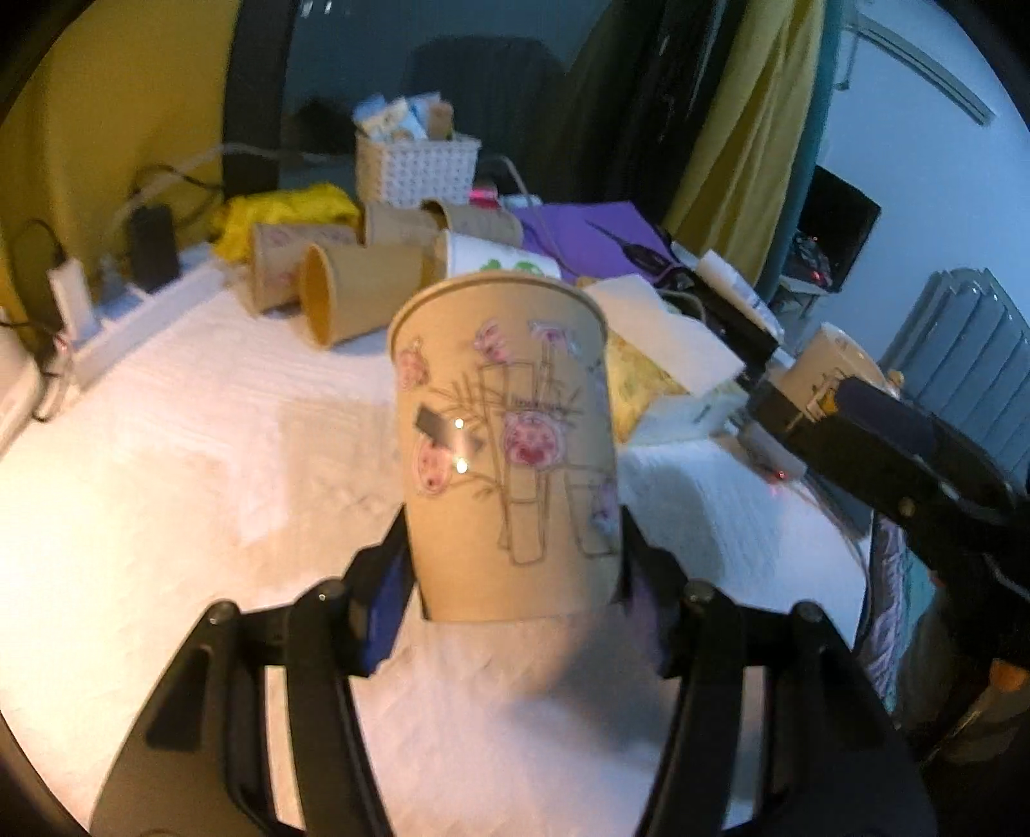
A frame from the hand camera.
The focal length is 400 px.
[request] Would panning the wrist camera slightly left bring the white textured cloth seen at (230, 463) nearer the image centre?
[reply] Yes.
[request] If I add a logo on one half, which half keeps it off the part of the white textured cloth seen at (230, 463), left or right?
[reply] Right.
